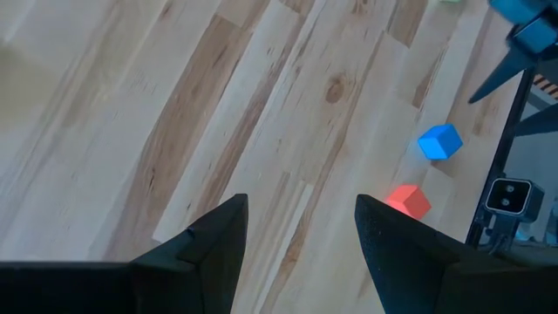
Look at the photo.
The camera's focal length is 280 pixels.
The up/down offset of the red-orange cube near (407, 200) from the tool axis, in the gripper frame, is 91 mm down.
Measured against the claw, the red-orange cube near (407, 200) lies right.
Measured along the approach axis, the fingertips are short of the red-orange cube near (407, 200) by 178 mm.
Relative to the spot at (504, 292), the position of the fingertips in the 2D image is higher.
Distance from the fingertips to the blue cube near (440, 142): 275 mm.
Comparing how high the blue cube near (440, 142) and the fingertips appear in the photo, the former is higher.
